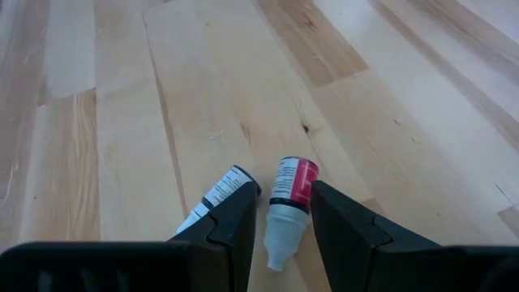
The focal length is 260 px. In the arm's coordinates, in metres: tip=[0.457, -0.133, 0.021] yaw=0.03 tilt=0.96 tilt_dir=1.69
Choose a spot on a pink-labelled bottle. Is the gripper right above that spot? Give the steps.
Pink-labelled bottle: at (289, 199)
Spot straight below the gripper: (285, 196)
Gap right in the image ≈ 0.002 m
Gap up in the image ≈ -0.001 m
Image right, in the arm's axes = (cos(yaw), sin(yaw)) = (cos(0.03), sin(0.03)) = (1.000, 0.030)
Image up, in the arm's axes = (-sin(yaw), cos(yaw)) = (-0.030, 1.000)
Move = gap right * image right + gap up * image up = 0.002 * (1.000, 0.030) + (-0.001) * (-0.030, 1.000) = (0.002, -0.001) m
Goal = tip + move = (0.457, -0.133) + (0.002, -0.001) = (0.459, -0.134) m
Length of the move = sqrt(0.002^2 + (-0.001)^2) = 0.002 m
Lined up (within 0.02 m)? 0.002 < 0.02, so yes
